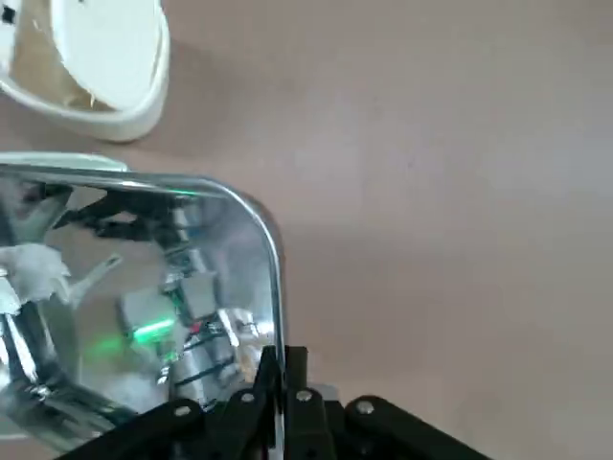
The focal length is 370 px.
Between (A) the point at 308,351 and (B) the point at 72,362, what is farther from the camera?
(A) the point at 308,351

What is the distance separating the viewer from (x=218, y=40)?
46.8 cm

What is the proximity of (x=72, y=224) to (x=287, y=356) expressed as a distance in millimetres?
125

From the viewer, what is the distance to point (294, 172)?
1.676 feet

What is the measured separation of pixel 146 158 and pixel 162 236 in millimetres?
315

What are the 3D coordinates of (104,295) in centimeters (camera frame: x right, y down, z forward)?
(-10.5, 3.3, 19.0)

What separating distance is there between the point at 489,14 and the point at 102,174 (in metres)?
0.69

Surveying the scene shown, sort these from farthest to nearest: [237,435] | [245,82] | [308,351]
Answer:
[308,351], [245,82], [237,435]

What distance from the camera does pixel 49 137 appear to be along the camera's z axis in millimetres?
411

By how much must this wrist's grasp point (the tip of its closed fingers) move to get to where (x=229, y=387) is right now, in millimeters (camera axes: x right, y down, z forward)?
(-30, 22, 26)

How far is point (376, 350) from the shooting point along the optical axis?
1.873 ft

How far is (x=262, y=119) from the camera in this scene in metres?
0.49

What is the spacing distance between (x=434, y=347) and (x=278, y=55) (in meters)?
0.51

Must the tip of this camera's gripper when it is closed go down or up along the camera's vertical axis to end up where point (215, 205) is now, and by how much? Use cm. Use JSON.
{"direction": "up", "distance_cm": 6.6}

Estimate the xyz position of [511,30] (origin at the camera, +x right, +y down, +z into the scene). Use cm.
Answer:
(34.7, -34.2, 62.4)

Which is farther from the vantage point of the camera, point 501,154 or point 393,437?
point 501,154

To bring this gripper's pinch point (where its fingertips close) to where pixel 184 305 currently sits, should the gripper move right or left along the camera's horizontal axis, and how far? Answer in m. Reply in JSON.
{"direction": "left", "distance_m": 0.051}

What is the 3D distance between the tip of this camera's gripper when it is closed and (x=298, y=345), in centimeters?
38.5

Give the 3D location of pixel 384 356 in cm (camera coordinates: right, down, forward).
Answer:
(12.0, 19.5, 57.6)

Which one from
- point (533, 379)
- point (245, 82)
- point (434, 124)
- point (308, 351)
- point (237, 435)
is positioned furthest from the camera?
point (533, 379)

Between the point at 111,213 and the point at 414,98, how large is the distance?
1.666 ft

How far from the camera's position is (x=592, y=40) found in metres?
0.69

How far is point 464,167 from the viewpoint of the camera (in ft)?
1.99

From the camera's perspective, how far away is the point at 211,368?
179 millimetres

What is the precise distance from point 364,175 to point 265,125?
16.0 cm

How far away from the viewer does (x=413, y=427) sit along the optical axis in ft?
0.30
